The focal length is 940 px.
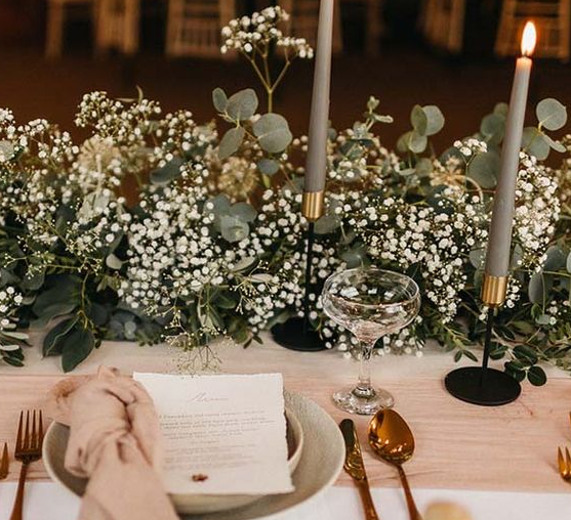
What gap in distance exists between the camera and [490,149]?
1.58 m

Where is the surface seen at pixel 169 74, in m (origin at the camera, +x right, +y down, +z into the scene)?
(-0.67, -1.08, 5.56)

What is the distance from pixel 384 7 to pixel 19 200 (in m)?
5.35

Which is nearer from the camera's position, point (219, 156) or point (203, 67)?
point (219, 156)

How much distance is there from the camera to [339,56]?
19.5 feet

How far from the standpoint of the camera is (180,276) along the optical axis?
1.43m

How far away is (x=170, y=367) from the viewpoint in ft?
4.56

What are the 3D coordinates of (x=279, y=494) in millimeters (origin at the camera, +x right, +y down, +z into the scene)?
(-7, 266, 1058)

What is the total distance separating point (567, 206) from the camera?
5.39 ft

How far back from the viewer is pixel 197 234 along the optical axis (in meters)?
1.48

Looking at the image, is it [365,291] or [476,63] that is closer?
[365,291]

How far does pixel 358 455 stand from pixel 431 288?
0.41 metres

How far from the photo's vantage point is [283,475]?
1.06m

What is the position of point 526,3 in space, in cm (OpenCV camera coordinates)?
(144, -153, 568)

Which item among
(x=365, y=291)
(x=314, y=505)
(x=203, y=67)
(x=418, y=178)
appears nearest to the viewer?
(x=314, y=505)

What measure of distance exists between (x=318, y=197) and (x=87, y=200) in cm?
36

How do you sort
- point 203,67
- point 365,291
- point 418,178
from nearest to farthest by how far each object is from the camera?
point 365,291 → point 418,178 → point 203,67

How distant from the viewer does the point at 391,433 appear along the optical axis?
1192 mm

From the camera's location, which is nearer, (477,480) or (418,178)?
(477,480)

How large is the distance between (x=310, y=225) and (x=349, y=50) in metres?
4.82

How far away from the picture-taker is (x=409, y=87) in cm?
542

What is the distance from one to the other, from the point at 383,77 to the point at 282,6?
0.75 metres

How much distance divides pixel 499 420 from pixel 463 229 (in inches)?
13.1
